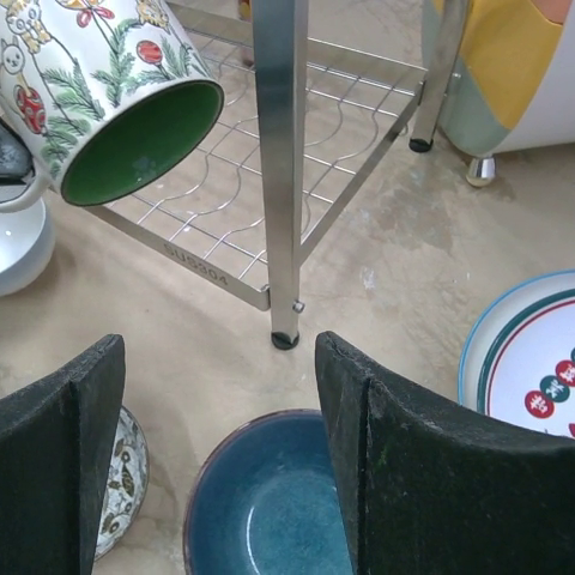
Which side of the cartoon-printed mug near (106,89) do I put my fingers on to slide it closer to the gripper, left or right, in the camera view? Left
If a cloth were dragged sideways across the view toward the right, which would be the final one it met, the cartoon-printed mug near (106,89) or the rack leg near (280,20)? The rack leg
